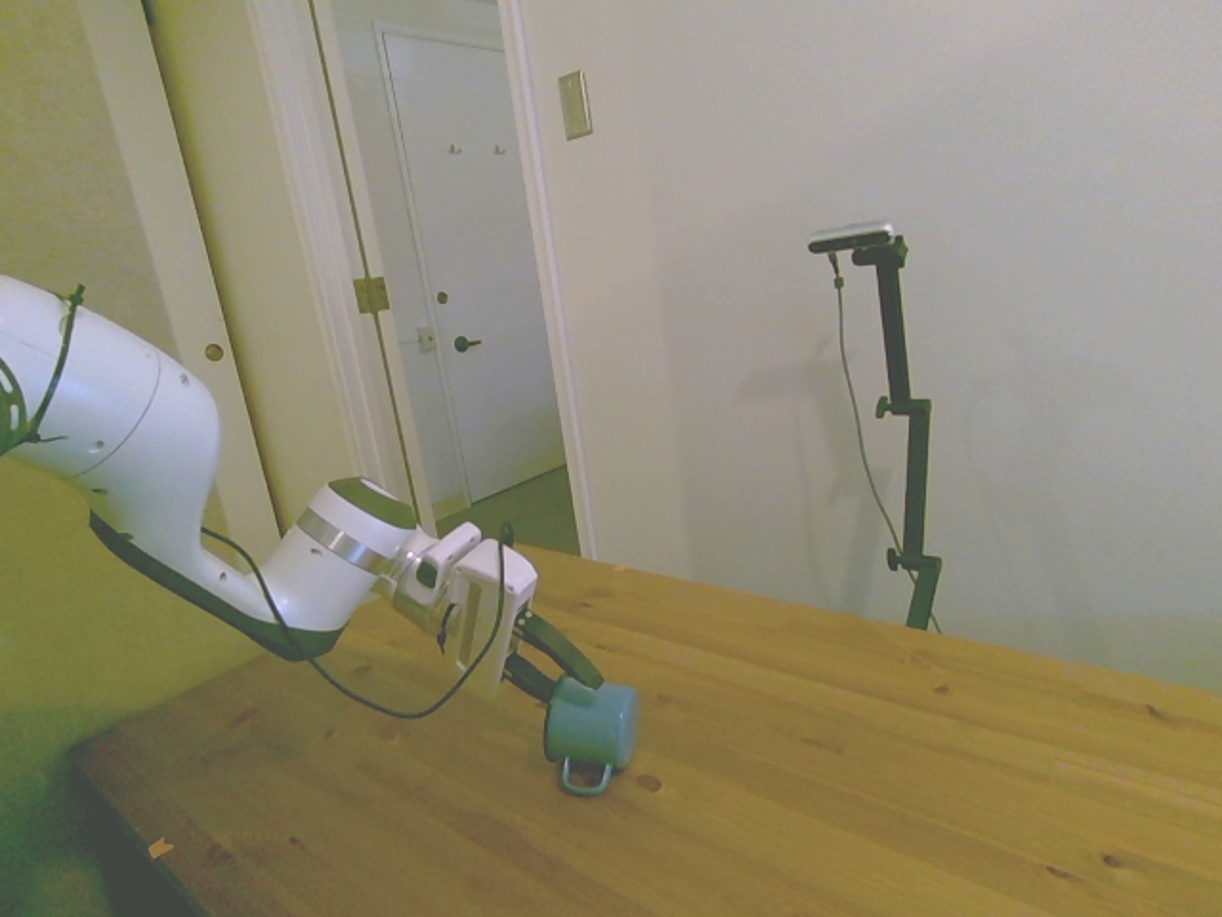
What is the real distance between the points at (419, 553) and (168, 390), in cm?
31.5
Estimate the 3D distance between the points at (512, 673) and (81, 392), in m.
0.466
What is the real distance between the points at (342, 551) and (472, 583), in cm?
12.5
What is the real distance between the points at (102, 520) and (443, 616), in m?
0.316
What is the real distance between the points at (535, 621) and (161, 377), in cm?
38.5
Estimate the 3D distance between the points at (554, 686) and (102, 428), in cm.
47.0
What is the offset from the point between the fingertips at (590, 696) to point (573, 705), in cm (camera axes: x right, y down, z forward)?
-1.8, 1.6, 2.0
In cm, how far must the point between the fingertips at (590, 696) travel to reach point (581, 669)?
4.2
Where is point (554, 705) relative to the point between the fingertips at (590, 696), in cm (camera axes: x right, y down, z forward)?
-3.7, 1.7, 2.2
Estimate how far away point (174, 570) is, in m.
0.580
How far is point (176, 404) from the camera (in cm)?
51.9
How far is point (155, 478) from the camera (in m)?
0.522
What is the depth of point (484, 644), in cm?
76.7
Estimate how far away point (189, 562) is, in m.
0.585
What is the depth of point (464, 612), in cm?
76.4
